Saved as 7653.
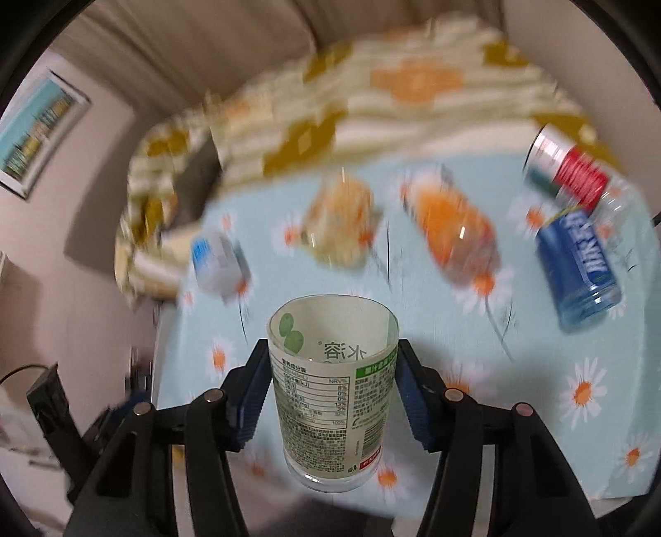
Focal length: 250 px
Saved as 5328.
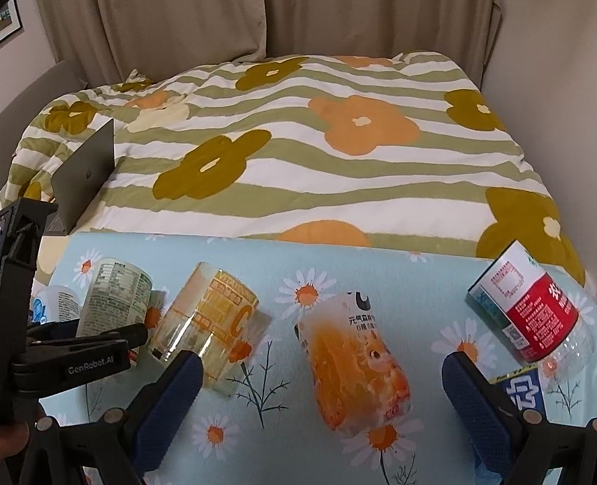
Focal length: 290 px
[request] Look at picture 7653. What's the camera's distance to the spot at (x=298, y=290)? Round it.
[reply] 11 inches
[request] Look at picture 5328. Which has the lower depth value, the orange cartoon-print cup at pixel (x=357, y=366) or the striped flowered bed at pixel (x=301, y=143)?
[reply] the orange cartoon-print cup
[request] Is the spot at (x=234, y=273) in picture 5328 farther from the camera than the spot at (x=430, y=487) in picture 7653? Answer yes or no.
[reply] yes
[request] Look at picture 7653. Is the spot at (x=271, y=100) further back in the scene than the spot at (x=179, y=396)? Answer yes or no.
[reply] yes
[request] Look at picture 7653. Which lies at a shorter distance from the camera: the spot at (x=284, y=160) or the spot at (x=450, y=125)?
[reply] the spot at (x=450, y=125)
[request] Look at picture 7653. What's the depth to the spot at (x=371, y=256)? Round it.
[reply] 10 inches
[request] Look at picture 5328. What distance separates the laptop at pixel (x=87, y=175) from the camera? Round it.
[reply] 25 inches
